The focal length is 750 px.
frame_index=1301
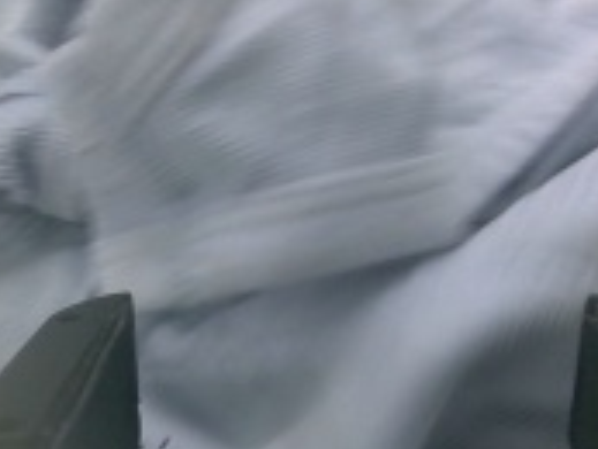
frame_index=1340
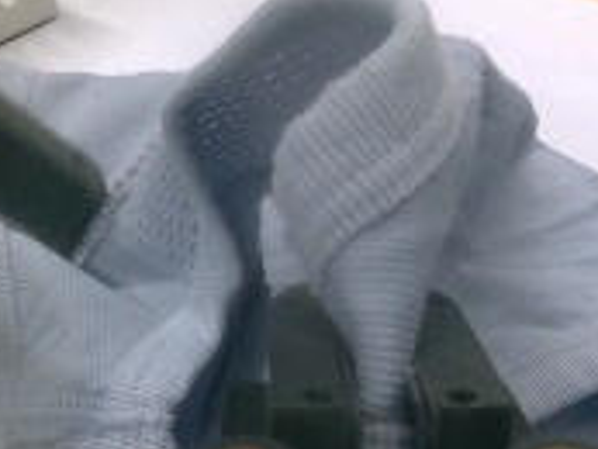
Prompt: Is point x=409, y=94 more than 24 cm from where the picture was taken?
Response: no

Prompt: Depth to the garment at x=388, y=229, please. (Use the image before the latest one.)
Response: about 12.7 cm

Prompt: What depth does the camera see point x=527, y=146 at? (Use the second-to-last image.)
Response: about 13.9 cm

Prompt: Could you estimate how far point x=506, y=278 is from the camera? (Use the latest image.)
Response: about 17.7 cm

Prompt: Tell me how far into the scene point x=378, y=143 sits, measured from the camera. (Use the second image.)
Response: about 10.4 cm

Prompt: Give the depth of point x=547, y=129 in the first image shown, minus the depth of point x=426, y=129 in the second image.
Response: 3.7 cm

